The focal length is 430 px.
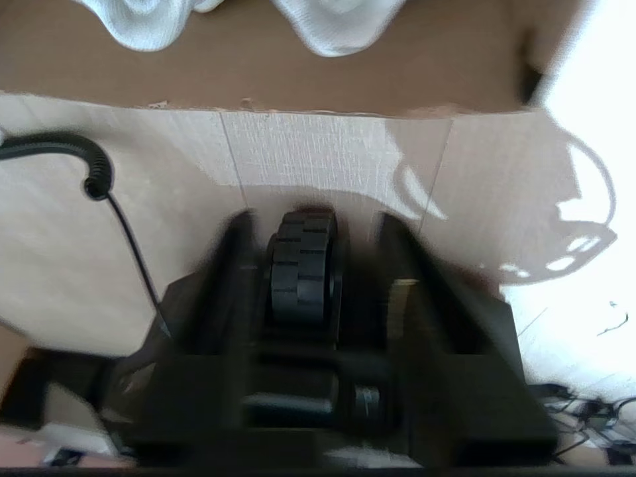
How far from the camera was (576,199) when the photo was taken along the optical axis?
371 mm

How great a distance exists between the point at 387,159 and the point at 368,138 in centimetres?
3.0

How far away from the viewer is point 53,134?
1.323 feet

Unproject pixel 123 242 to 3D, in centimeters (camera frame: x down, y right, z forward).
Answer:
(0.5, -27.6, 58.5)

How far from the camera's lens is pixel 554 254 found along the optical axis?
0.439 meters

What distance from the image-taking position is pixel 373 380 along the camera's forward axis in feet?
1.171

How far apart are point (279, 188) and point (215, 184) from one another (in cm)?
7.2

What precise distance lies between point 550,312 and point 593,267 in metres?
0.107

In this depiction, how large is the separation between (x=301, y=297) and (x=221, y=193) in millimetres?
156

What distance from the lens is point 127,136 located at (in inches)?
15.80

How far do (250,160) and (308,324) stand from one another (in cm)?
16.0

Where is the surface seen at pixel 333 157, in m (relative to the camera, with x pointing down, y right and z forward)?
(-0.071, 0.013, 0.376)

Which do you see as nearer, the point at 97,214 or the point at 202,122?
the point at 202,122

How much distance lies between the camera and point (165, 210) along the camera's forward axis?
1.659 feet

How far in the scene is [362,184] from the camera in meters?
0.402

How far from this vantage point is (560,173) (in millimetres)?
349

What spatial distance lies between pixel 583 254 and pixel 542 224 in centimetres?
6.5

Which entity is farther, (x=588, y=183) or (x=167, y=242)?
(x=167, y=242)

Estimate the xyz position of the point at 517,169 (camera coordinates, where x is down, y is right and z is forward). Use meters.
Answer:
(-0.055, 0.158, 0.354)

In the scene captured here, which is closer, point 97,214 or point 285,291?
point 285,291

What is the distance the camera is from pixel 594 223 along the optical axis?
15.45 inches
